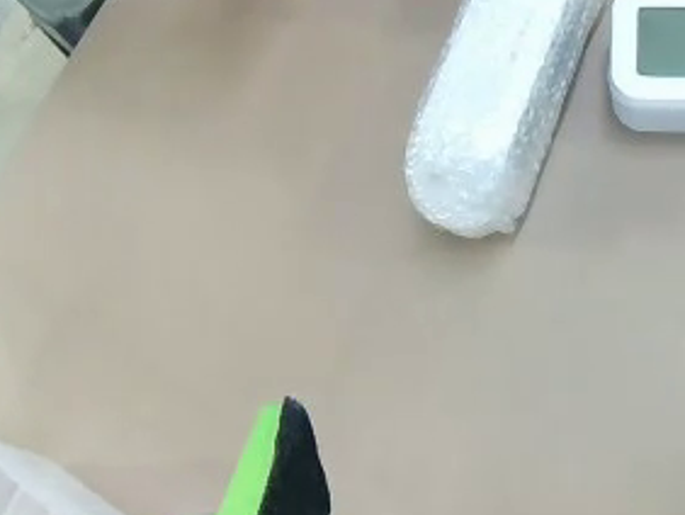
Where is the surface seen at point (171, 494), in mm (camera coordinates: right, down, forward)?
(-102, 137, 494)

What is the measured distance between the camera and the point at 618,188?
456 mm

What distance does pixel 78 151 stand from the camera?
564 mm

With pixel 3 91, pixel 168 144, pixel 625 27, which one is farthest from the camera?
pixel 3 91

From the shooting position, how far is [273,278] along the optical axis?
0.504 m

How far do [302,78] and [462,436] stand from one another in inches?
9.12

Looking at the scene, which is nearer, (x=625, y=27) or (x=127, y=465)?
(x=625, y=27)

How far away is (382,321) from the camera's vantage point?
0.480 m

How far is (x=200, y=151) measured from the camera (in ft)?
1.760

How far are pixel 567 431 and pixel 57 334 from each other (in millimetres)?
314

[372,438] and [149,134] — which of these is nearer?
[372,438]

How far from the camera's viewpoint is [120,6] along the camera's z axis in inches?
22.95

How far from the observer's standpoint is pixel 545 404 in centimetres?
44.4

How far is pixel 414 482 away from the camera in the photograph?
0.456 metres

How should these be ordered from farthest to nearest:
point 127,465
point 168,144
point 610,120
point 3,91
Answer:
point 3,91 → point 168,144 → point 127,465 → point 610,120

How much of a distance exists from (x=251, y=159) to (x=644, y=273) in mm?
238

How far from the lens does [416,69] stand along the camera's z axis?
1.661 ft

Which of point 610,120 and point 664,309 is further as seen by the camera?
point 610,120

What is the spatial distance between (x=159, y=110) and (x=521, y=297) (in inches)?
10.19

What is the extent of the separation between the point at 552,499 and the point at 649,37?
0.803 feet

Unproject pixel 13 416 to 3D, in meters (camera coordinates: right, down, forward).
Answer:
(-0.213, 0.104, 0.537)

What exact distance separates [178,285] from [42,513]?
6.80 inches

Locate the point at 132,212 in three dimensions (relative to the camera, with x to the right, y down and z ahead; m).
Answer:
(-0.132, -0.026, 0.542)
